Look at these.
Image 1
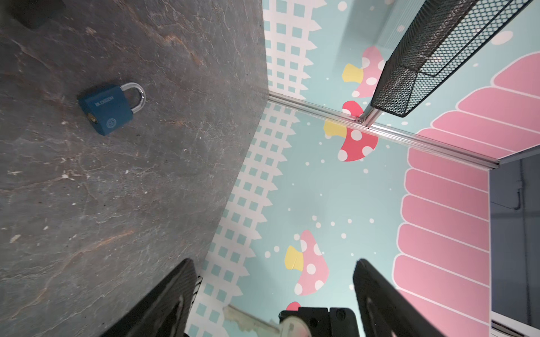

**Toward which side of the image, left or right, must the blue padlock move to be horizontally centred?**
right

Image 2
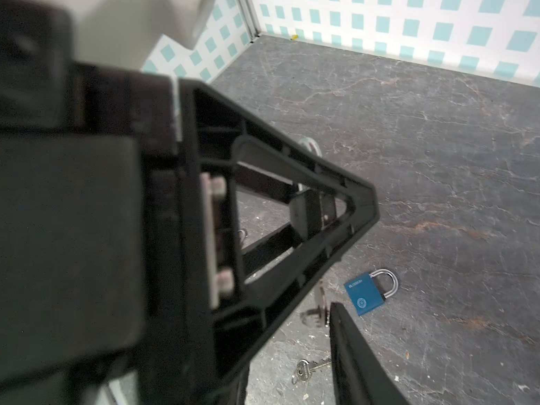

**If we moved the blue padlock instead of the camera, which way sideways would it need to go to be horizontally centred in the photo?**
left

